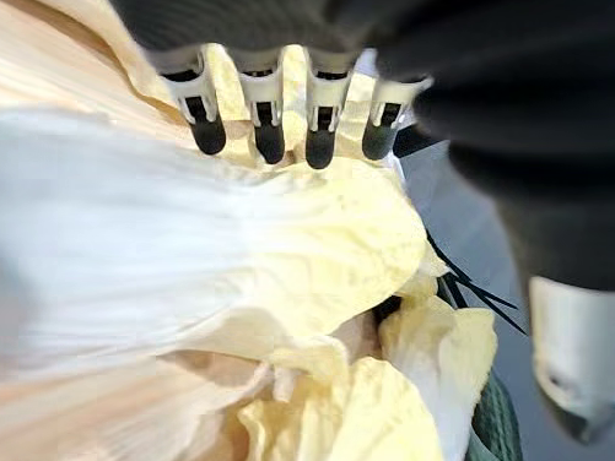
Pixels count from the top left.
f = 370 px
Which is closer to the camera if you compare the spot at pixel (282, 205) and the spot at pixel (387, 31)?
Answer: spot at pixel (387, 31)
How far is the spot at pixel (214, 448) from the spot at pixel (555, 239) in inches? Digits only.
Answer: 6.4
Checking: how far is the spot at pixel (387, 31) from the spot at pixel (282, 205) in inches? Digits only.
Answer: 4.9
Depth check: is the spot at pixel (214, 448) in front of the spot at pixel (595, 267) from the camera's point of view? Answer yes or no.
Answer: no
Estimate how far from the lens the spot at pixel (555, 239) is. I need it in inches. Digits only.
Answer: 2.6
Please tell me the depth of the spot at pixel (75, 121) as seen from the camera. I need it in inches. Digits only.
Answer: 5.5
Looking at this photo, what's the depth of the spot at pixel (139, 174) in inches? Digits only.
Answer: 5.7
